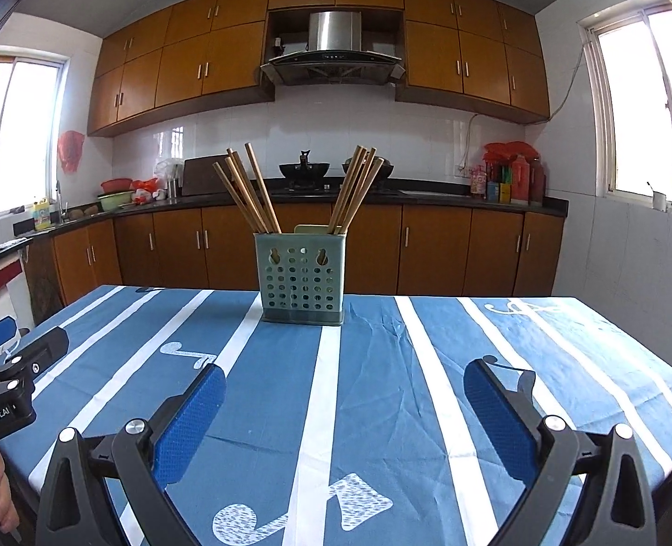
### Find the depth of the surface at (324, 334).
Roughly 16.3 in.

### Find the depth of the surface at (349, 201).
Roughly 14.9 in.

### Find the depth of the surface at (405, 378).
Roughly 12.3 in.

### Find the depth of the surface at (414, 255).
Roughly 61.6 in.

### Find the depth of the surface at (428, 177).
Roughly 77.0 in.

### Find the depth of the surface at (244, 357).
Roughly 13.7 in.

